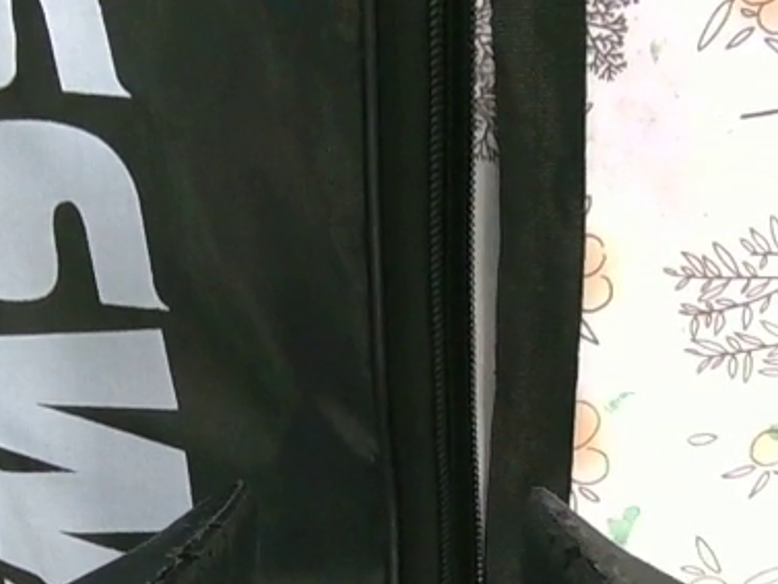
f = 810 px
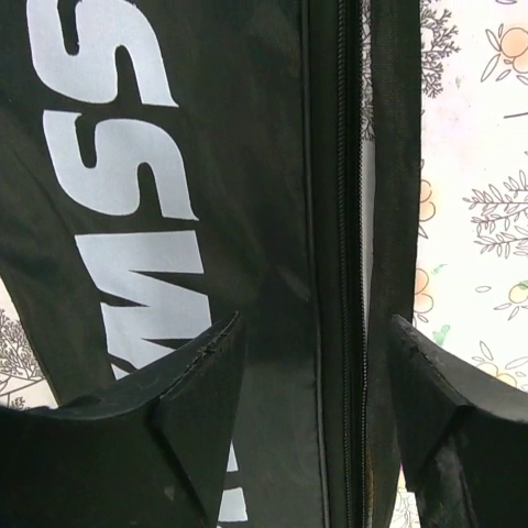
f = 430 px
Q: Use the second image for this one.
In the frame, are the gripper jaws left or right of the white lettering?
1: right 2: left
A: 1
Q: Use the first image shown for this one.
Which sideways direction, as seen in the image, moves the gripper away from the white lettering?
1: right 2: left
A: 1
